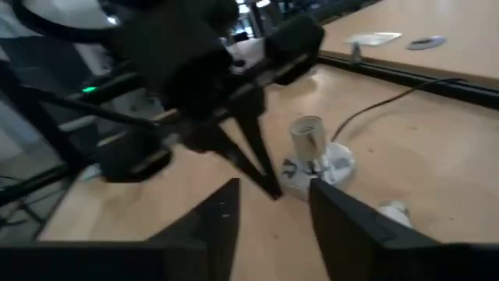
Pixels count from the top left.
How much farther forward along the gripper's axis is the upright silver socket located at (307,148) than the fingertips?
0.183 meters

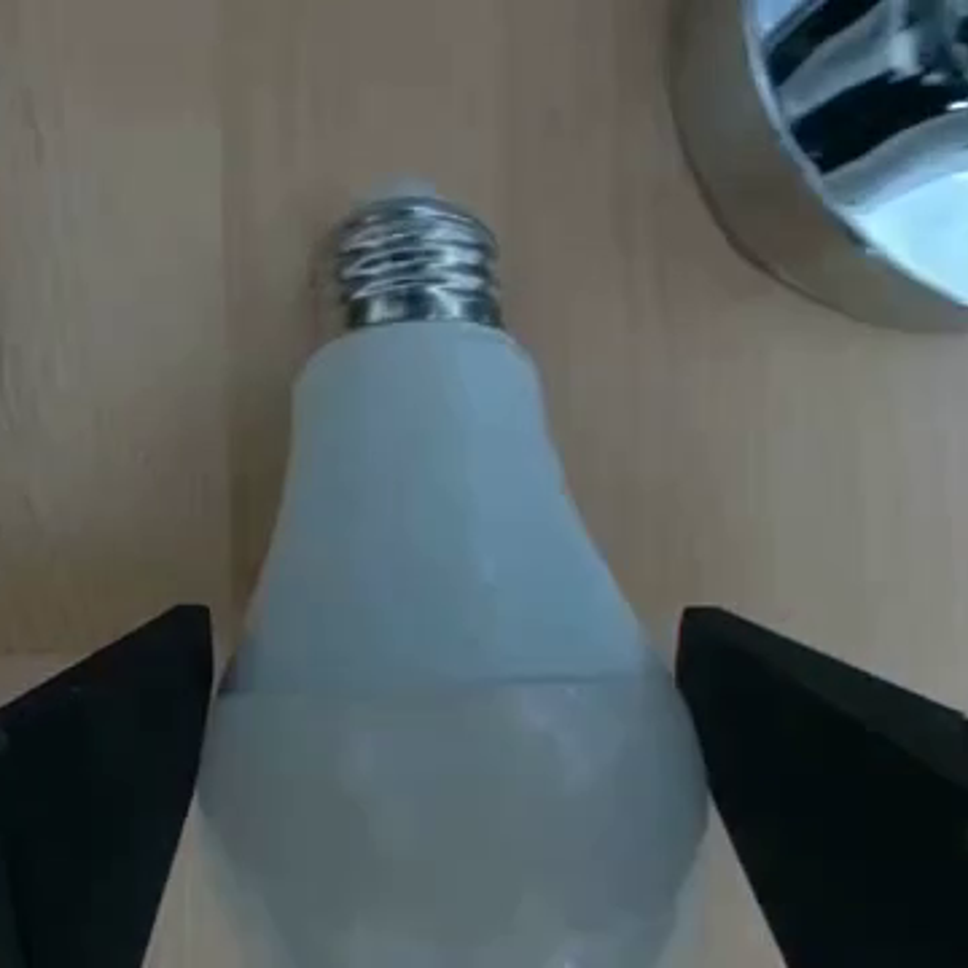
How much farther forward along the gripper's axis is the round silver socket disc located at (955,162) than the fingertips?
0.035 meters

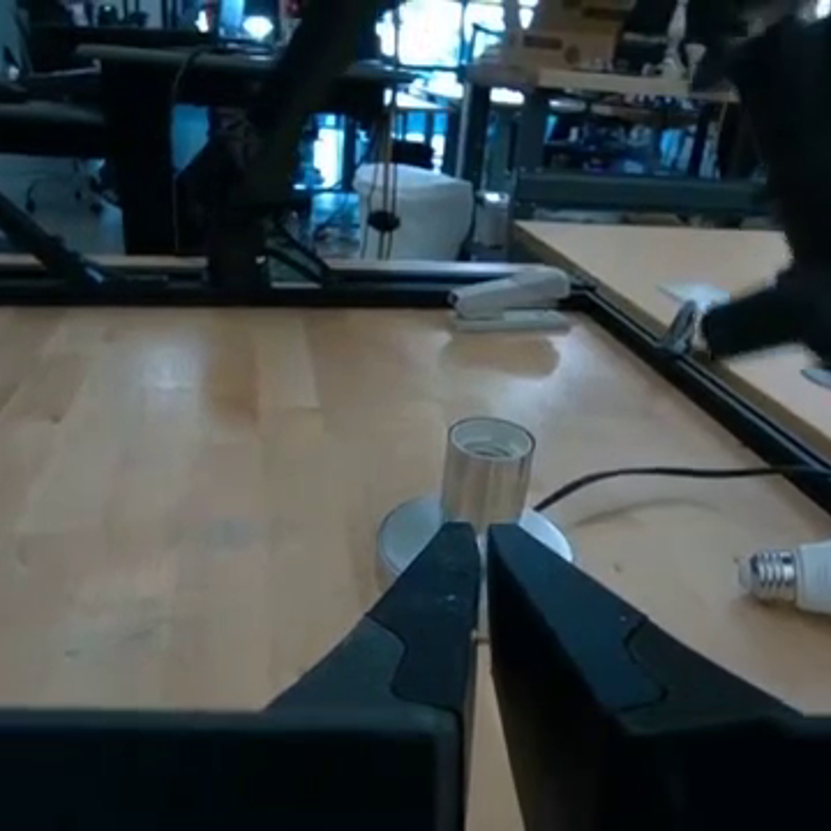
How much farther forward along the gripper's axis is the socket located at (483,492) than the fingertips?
0.214 meters

